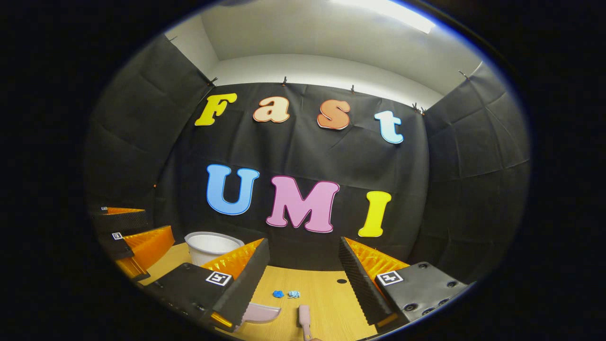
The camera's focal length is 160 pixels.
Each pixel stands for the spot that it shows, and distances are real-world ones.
**Q: distance between the spot at pixel (223,196) and the spot at pixel (390,181)?**
~0.86 meters

**Could you estimate how far the spot at pixel (280,221) is from the camera?**
~0.66 meters

**Find the depth of the spot at pixel (390,181).**
~0.70 meters

**Judging by depth only, is the spot at pixel (393,217) nearer to the viewer than the spot at pixel (210,97)? True or false?**
true

**From this vantage point, how far off is the spot at pixel (241,110)?**
~0.77 meters

**The spot at pixel (328,112) is how far from the camera?**
~0.77 meters

**What is the Euclidean distance between the spot at pixel (393,217) and the spot at pixel (210,97)?**
~1.40 meters

